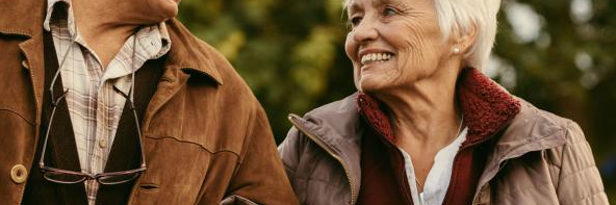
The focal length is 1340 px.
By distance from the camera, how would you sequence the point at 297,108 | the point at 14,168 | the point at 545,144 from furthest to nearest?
1. the point at 297,108
2. the point at 545,144
3. the point at 14,168

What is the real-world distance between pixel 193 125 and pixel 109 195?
22 centimetres

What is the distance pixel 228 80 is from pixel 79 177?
455 millimetres

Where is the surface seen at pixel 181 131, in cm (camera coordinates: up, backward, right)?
(-6, -269, -25)

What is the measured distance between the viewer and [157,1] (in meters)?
2.70

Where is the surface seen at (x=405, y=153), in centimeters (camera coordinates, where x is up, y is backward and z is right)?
(-12, -311, 23)

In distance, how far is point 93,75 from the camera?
2.68 m

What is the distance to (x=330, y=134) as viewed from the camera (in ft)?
10.1

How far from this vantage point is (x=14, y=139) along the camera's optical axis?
2512 millimetres

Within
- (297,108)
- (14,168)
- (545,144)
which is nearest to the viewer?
(14,168)

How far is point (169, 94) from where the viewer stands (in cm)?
269

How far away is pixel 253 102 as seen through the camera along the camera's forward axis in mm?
2941

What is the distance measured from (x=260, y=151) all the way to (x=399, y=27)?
467mm

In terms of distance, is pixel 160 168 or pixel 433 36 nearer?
pixel 160 168

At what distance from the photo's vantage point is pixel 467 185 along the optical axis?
3.04m

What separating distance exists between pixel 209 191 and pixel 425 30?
0.69 meters

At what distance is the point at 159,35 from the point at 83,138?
0.98ft

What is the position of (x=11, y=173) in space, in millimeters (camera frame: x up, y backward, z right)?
(-129, -2488, -533)

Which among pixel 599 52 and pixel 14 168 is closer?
pixel 14 168

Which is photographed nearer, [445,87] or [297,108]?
[445,87]

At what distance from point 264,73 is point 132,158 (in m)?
4.28

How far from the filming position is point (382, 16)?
3145mm

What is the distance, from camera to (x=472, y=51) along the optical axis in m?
3.29
